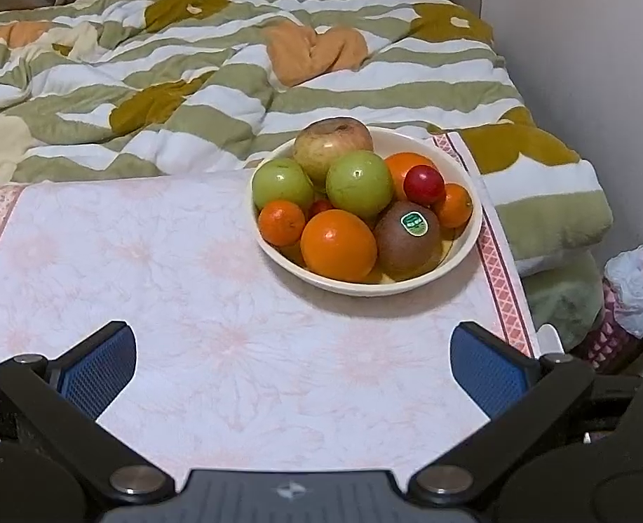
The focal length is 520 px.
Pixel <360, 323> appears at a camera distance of 39.7 cm.
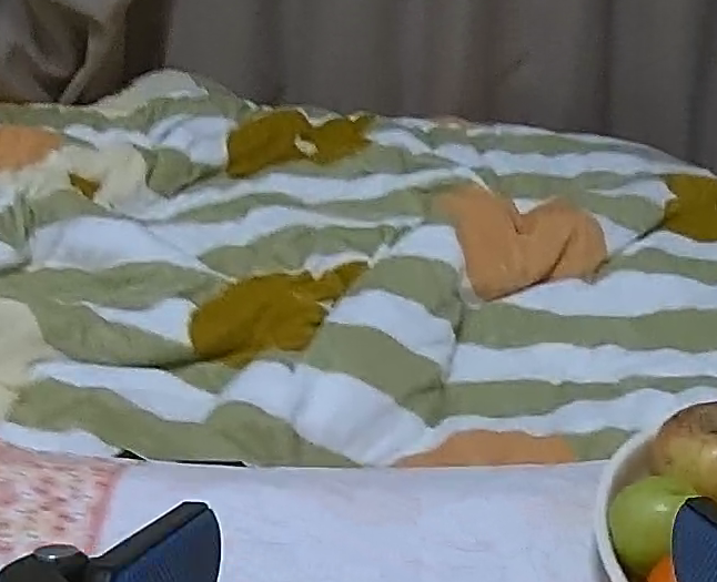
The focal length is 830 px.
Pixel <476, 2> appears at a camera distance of 140.4 cm.
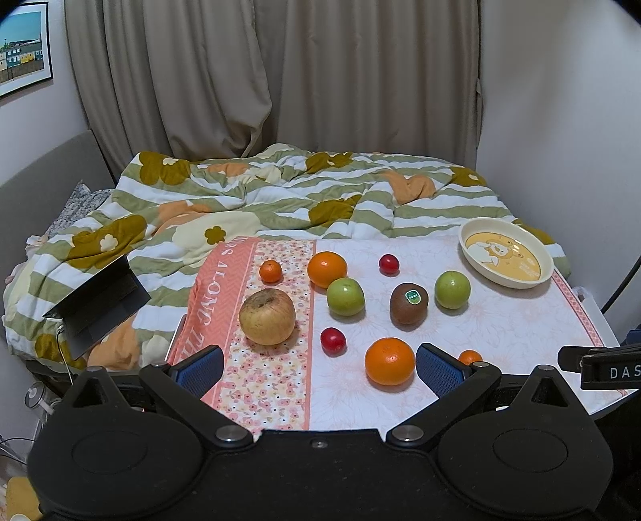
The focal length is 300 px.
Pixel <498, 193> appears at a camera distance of 123.9 cm.
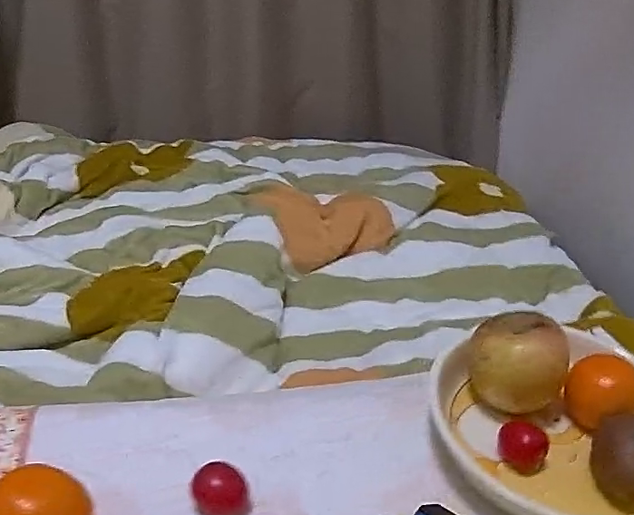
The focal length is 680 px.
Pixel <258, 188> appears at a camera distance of 114.1 cm.
